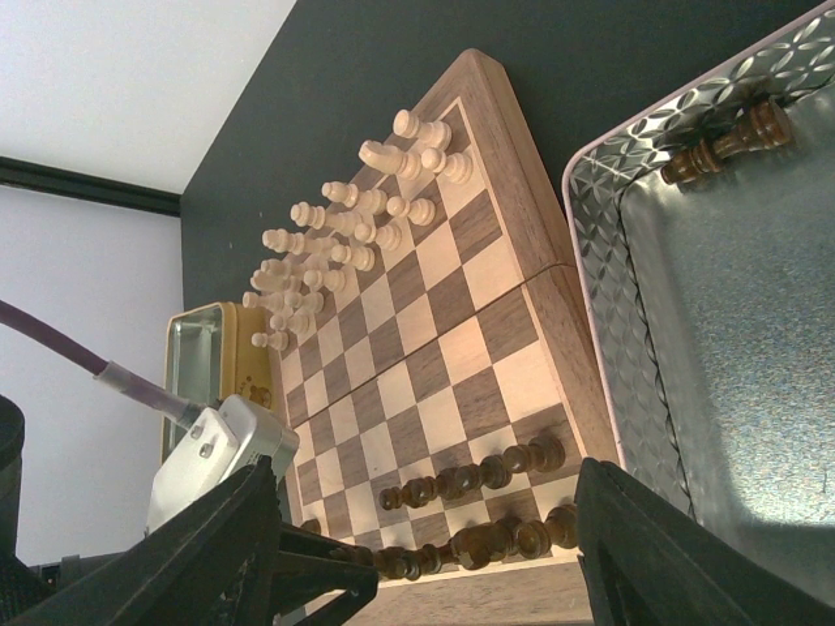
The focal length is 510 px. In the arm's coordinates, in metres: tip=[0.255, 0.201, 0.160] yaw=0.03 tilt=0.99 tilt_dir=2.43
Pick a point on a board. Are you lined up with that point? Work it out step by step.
Board: pixel (450, 352)
Going straight down, the gripper lands at: (722, 439)
Gap right in the image: about -0.122 m
Gap up in the image: about 0.040 m
Image right, in the arm's axes = (cos(yaw), sin(yaw)) = (cos(0.03), sin(0.03)) = (1.000, 0.030)
Image up, in the arm's axes = (-sin(yaw), cos(yaw)) = (-0.030, 1.000)
Move = gap right * image right + gap up * image up = -0.122 * (1.000, 0.030) + 0.040 * (-0.030, 1.000) = (-0.123, 0.036) m
New position = tip + move = (0.255, 0.201) + (-0.123, 0.036) = (0.132, 0.237) m
Length of the move = sqrt((-0.123)^2 + 0.036^2) = 0.128 m
Lined up (within 0.02 m)? 0.128 >= 0.02, so no
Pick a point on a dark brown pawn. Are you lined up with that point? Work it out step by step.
Dark brown pawn: pixel (763, 129)
Going straight down, the gripper lands at: (722, 439)
Gap right in the image: about 0.028 m
Gap up in the image: about 0.108 m
Image right, in the arm's axes = (cos(yaw), sin(yaw)) = (cos(0.03), sin(0.03)) = (1.000, 0.030)
Image up, in the arm's axes = (-sin(yaw), cos(yaw)) = (-0.030, 1.000)
Move = gap right * image right + gap up * image up = 0.028 * (1.000, 0.030) + 0.108 * (-0.030, 1.000) = (0.025, 0.109) m
New position = tip + move = (0.255, 0.201) + (0.025, 0.109) = (0.280, 0.310) m
Length of the move = sqrt(0.025^2 + 0.109^2) = 0.112 m
Lined up (within 0.02 m)? 0.112 >= 0.02, so no
